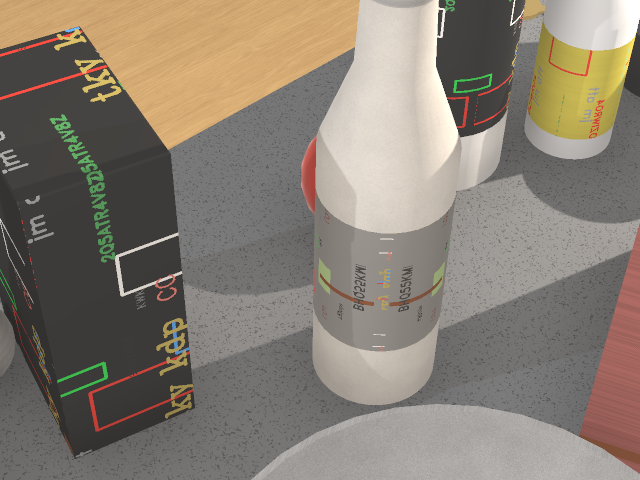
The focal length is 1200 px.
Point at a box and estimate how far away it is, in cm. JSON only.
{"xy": [89, 244], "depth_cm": 46.5}
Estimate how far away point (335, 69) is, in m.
0.757
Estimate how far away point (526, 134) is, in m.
0.713
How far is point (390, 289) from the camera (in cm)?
51.4
